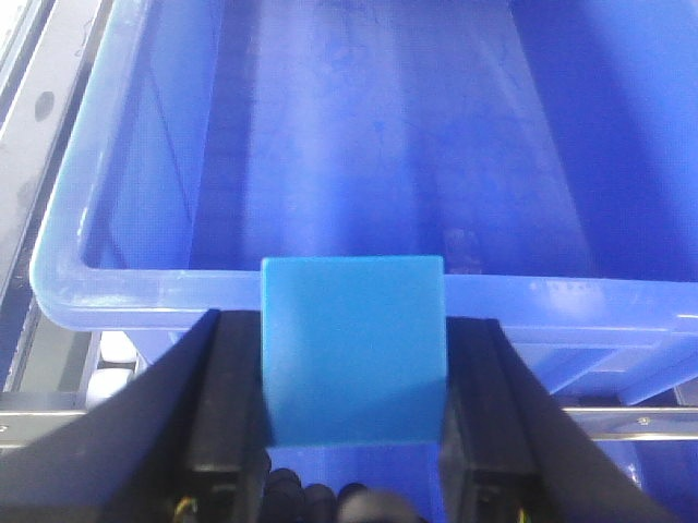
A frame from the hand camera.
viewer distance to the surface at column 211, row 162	43cm
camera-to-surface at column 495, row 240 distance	42cm
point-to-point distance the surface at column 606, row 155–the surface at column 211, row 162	31cm
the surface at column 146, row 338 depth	25cm
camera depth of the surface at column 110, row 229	22cm
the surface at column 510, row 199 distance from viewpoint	45cm
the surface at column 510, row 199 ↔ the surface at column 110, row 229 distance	33cm
